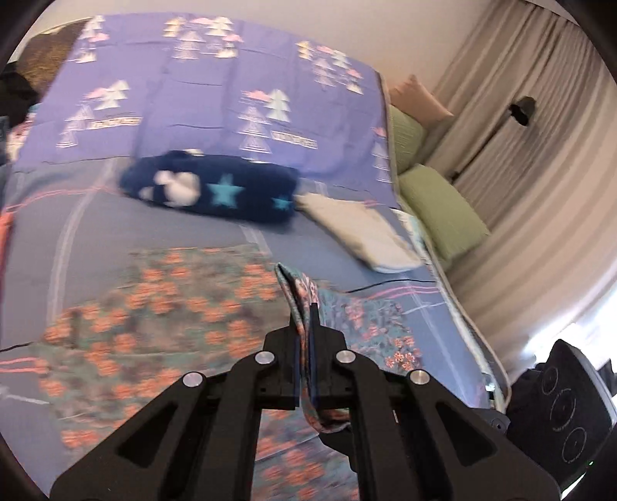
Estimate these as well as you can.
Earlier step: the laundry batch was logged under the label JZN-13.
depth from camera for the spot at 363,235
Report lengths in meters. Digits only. 0.466
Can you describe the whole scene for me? A black gripper is holding a piece of patterned cloth above a surface covered in blue-grey fabric. A floral cloth lies spread out there, with a rolled navy fabric with stars, a cream cloth and a purple fabric printed with trees further back. Green cushions and a long grey-beige curtain are on the right.
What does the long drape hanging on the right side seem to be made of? It seems to be made of a soft woven fabric.
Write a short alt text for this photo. A black robotic gripper lifts part of a floral cloth over a fabric-covered surface with cushions and a curtain nearby.
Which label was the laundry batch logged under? The laundry batch was logged under the label JZN-13.
